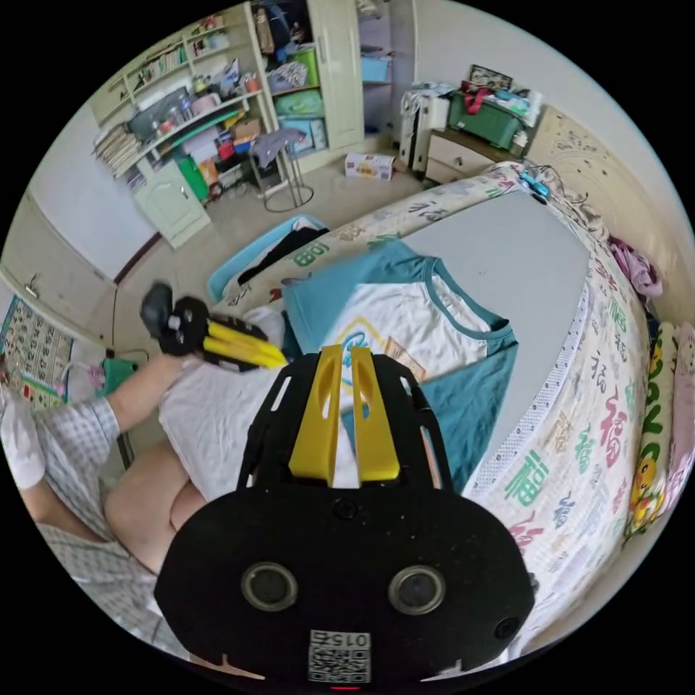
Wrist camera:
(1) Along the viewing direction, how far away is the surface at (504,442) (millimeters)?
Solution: 290 millimeters
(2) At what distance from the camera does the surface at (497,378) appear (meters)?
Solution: 0.32 meters
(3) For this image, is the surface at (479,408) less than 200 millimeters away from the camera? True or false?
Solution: False
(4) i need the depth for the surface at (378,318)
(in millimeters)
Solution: 381 millimeters
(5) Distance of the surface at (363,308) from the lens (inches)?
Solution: 15 inches
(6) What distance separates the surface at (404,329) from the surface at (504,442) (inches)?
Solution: 12 inches
